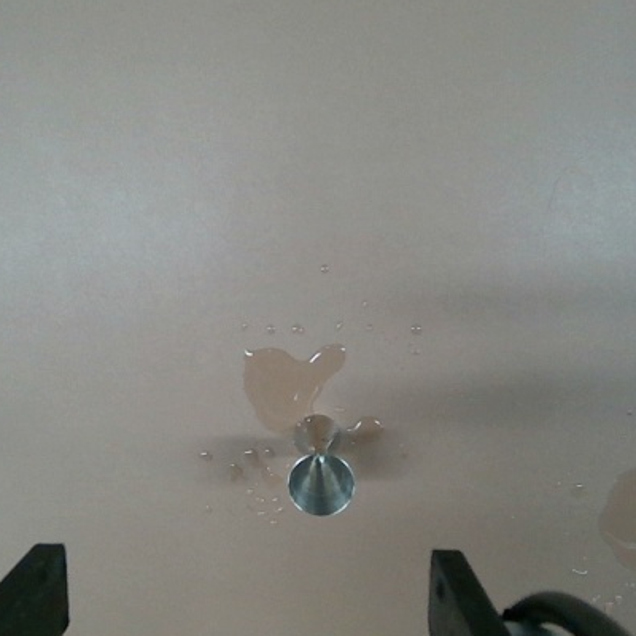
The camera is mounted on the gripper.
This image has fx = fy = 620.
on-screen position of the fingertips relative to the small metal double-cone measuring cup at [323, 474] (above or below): below
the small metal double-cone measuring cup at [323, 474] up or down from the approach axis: down
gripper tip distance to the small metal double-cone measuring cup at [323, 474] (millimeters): 287
